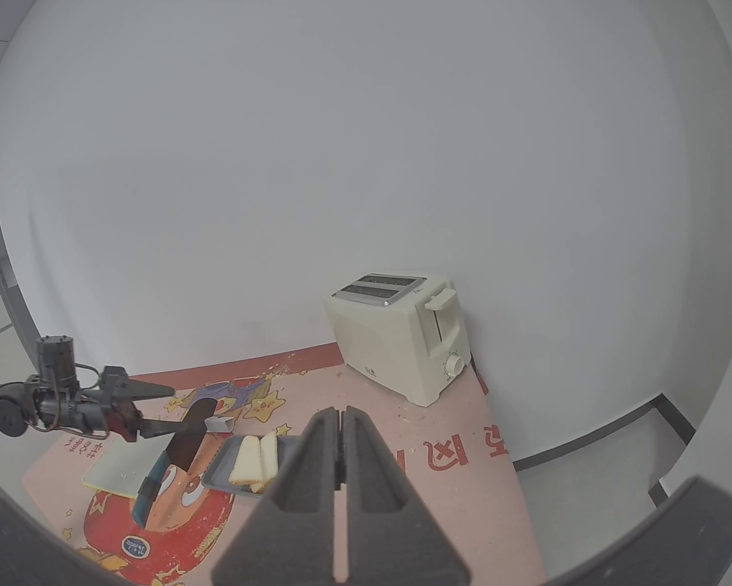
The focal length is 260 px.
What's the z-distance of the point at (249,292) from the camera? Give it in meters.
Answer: roughly 0.583 m
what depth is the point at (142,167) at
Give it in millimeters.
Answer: roughly 484 mm
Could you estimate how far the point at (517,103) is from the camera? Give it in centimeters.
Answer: roughly 39.1 cm
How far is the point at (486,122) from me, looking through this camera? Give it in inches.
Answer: roughly 16.3 in
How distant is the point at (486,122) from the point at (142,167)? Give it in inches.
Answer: roughly 32.1 in
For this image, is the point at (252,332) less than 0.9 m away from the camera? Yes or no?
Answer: yes
